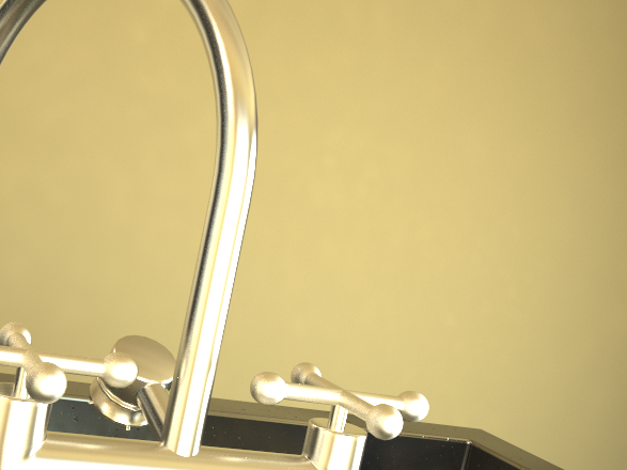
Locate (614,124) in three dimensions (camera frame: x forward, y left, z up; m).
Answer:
(4.88, -1.48, 0.54)

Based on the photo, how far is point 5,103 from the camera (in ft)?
11.6

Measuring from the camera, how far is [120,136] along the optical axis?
3761 millimetres

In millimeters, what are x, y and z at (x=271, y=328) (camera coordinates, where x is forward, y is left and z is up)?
(4160, 184, -411)

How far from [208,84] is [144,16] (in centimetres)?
38

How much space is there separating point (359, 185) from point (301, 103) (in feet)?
1.52

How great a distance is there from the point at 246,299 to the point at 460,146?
49.4 inches

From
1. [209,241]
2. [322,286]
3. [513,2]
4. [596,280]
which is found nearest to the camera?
[209,241]

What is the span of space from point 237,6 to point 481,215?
60.5 inches

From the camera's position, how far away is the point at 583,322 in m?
4.94

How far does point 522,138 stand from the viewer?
183 inches

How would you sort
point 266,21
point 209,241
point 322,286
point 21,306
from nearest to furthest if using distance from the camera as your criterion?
point 209,241 → point 21,306 → point 266,21 → point 322,286

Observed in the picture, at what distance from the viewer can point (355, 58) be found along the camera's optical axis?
420 centimetres

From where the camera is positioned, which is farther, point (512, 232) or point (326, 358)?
point (512, 232)

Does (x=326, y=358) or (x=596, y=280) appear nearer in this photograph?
(x=326, y=358)

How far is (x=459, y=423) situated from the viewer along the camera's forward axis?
15.3 ft

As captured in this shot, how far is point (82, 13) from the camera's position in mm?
3644

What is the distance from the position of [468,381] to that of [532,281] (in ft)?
1.93

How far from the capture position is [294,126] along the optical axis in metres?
4.10

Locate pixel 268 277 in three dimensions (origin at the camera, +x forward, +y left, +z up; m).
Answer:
(4.12, 0.20, -0.18)

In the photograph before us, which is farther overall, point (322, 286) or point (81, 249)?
point (322, 286)

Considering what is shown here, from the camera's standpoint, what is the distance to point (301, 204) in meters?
4.16

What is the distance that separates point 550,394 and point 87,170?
2.63 meters
